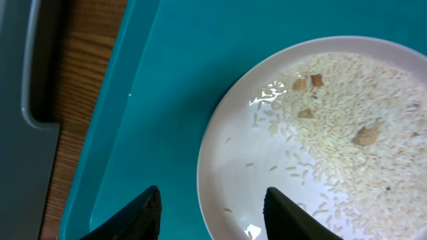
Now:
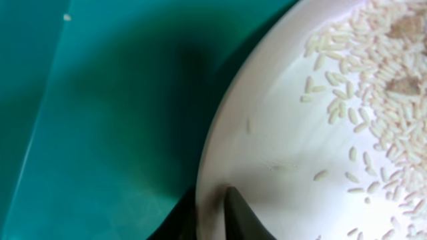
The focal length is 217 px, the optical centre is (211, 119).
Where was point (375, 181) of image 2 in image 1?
[306, 169]
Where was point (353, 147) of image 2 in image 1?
[287, 150]
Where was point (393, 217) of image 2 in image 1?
[320, 192]
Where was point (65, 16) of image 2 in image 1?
[129, 94]
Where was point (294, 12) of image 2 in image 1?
[243, 81]
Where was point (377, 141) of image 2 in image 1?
[301, 146]
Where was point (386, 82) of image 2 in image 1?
[297, 112]
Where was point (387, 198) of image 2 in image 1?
[315, 180]
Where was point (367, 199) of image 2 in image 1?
[303, 182]
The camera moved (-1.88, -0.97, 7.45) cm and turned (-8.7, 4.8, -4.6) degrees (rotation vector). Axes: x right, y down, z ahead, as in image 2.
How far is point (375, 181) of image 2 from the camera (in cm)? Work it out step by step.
Same point in image 1: (306, 169)
Lens distortion: small
With the camera's turn undone = (306, 169) rotated by (8.7, -4.8, 4.6) degrees = (280, 141)
Parallax in x = 280 - 375 = -95 px
Pixels from centre = 280 - 211 = 69 px
Depth = (focal length × move right - pixels from centre × move ahead) / parallax = (217 × (-1.88) - 69 × 7.45) / (-95) = (-407.96 - 514.05) / (-95) = -922.01 / (-95) = 9.7 cm
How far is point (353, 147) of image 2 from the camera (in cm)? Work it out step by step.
Same point in image 1: (287, 150)
Lens distortion: small
With the camera's turn undone = (287, 150) rotated by (8.7, -4.8, 4.6) degrees = (265, 122)
Parallax in x = 265 - 353 = -88 px
Pixels from centre = 265 - 211 = 54 px
Depth = (focal length × move right - pixels from centre × move ahead) / parallax = (217 × (-1.88) - 54 × 7.45) / (-88) = (-407.96 - 402.3) / (-88) = -810.26 / (-88) = 9.2 cm
